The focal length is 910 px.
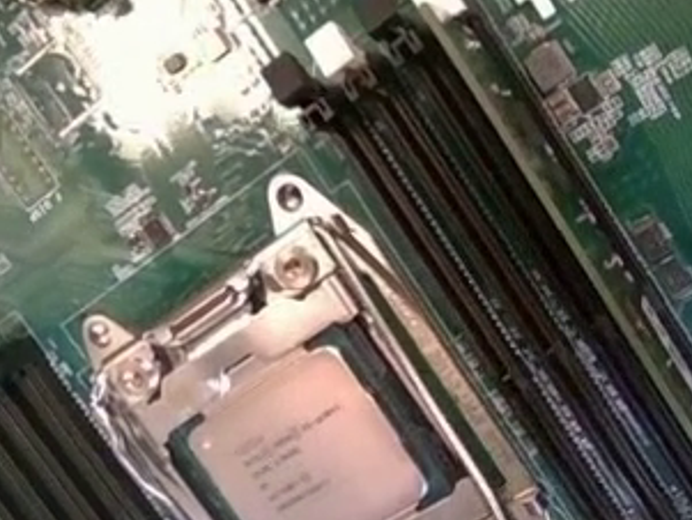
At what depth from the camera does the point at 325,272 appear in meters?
0.185

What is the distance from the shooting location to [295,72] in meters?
0.165

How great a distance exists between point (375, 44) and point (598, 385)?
7.8cm

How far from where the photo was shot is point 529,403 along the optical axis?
0.585 feet

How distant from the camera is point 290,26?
18.4 cm

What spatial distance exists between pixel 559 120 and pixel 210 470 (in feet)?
0.344

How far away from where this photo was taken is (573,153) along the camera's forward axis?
6.66 inches

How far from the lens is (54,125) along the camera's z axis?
0.206 m

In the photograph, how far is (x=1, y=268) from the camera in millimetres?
217

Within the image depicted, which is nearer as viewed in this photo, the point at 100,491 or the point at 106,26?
the point at 106,26

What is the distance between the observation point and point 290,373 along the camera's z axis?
0.189 meters

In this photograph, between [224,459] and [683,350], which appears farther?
[224,459]

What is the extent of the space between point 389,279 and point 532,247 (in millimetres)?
31

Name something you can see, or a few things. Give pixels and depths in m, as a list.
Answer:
- metal-framed socket (136, 378): 0.205 m
- cpu (306, 456): 0.191 m

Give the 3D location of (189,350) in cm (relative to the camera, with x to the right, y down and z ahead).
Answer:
(-3.3, 2.0, 20.0)

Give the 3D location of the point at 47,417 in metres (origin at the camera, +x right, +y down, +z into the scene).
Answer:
(-0.068, 0.037, 0.217)

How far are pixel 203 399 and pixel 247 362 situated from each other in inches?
0.53
